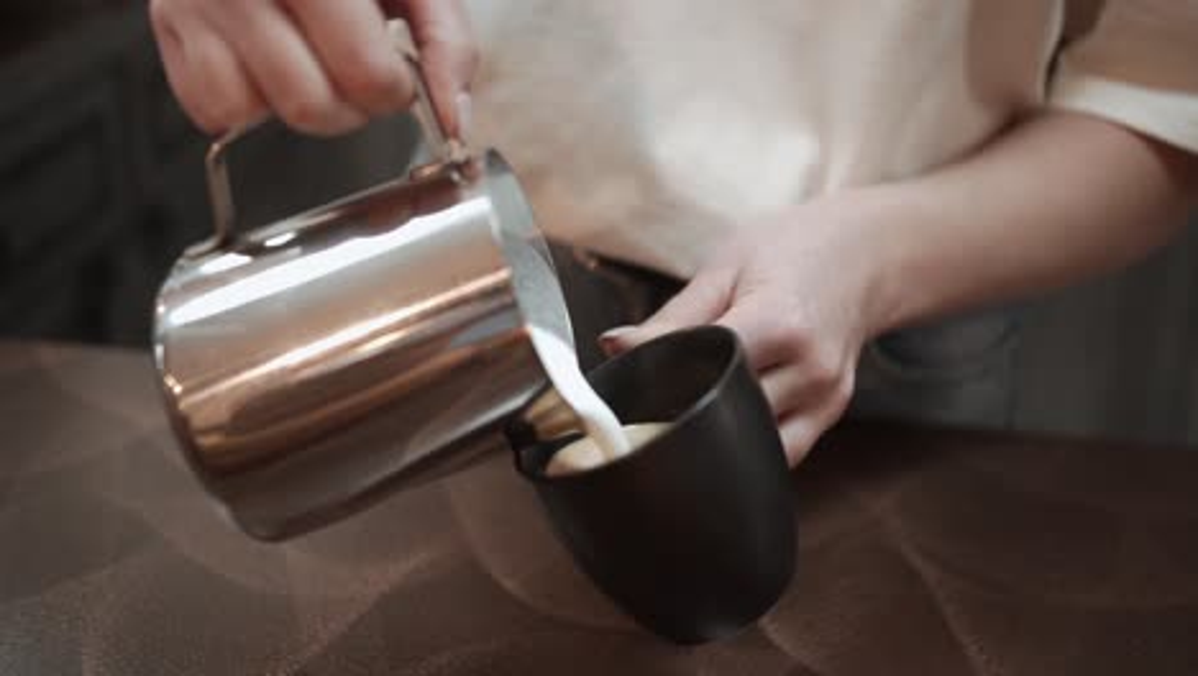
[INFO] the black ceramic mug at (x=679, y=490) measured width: 3.4 inches
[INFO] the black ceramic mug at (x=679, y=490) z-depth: 21.1 inches
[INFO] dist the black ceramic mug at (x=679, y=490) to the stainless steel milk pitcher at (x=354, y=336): 3.9 inches
